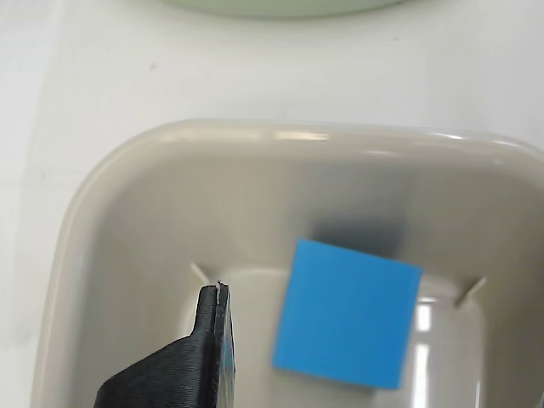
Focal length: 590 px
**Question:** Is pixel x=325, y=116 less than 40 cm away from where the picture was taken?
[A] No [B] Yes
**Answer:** B

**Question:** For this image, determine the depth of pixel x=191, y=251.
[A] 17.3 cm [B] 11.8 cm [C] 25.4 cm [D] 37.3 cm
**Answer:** C

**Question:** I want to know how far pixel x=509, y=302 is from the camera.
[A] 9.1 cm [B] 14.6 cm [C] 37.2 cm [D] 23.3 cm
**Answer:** D

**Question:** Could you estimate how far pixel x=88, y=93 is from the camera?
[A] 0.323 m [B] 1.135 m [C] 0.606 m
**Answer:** A

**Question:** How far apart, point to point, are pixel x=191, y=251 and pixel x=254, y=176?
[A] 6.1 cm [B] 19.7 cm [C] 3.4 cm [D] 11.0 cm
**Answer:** A

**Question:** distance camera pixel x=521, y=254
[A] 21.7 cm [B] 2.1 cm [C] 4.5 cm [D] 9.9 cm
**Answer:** A

